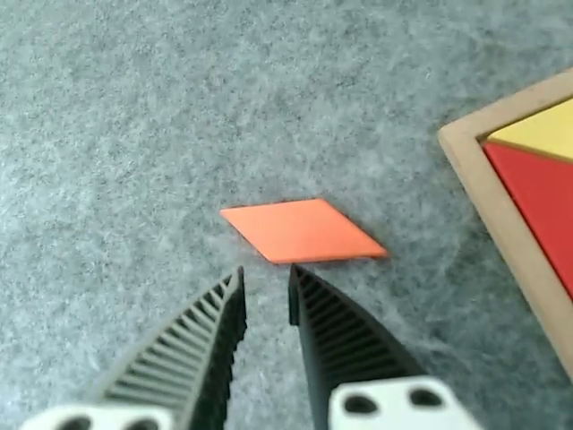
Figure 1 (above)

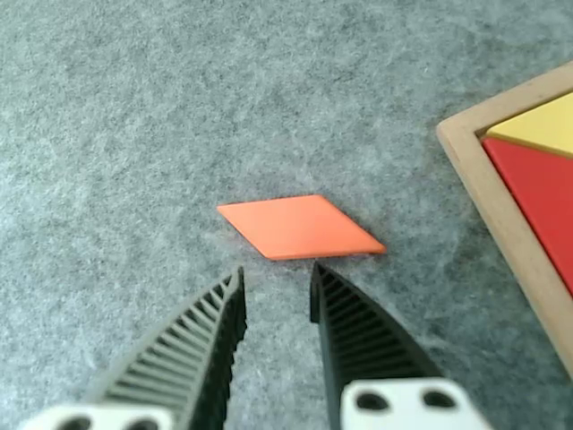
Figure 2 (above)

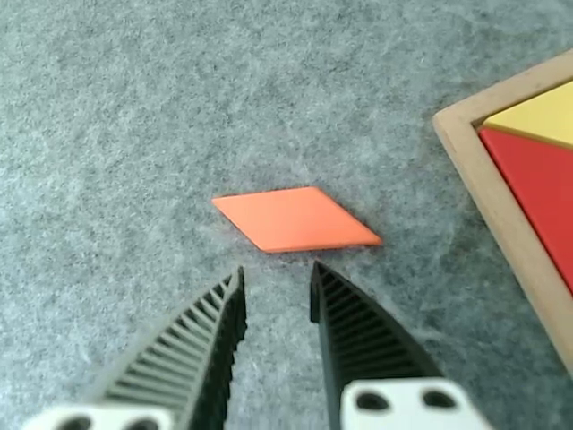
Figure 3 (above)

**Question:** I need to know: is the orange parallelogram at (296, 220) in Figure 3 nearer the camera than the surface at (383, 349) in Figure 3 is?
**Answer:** No

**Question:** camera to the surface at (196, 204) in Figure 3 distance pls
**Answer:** The photo places the surface at (196, 204) in Figure 3 at a depth of 18.1 centimetres.

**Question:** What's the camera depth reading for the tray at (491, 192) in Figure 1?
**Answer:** Seen from the camera, the tray at (491, 192) in Figure 1 lies at a depth of 14.3 centimetres.

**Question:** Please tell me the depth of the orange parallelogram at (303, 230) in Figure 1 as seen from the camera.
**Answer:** Seen from the camera, the orange parallelogram at (303, 230) in Figure 1 lies at a depth of 16.0 centimetres.

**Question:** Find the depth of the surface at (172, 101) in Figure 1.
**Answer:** The z-distance from the camera to the surface at (172, 101) in Figure 1 is 20.9 centimetres.

